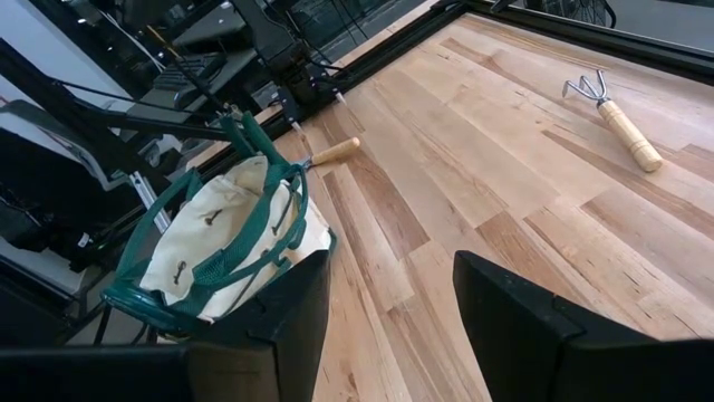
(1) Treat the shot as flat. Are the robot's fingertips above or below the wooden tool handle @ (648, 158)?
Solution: Below.
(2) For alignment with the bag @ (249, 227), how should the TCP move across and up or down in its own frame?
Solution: Left by 114 millimetres, then down by 79 millimetres.
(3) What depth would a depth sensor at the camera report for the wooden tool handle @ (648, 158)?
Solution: 327 millimetres.
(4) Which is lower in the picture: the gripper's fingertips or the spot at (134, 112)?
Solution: The gripper's fingertips.
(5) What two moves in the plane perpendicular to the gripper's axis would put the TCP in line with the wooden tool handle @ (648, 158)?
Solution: Right by 251 millimetres, then down by 22 millimetres.
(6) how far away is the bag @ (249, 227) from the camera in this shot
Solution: 322 millimetres.
